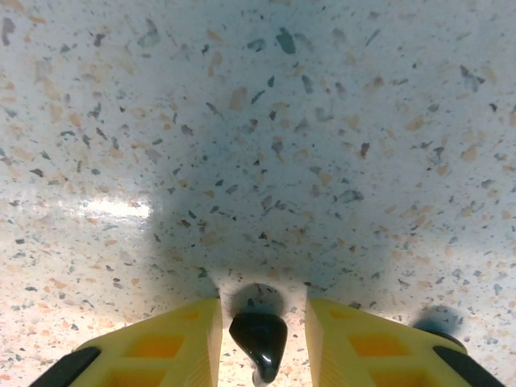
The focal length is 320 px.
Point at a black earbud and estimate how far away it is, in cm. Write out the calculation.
Location: (258, 339)
Opposite edges: (246, 312), (280, 363)
Size in the image = √((280 − 246)² + (363 − 312)²) = 61 px
True size ≈ 1.6 cm
Distance from the camera = focal length × true size / size in the image = 320 × 1.6 / 61 = 8.4 cm
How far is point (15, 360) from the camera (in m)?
0.099
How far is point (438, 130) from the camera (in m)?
0.071
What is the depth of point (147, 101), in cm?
6.7
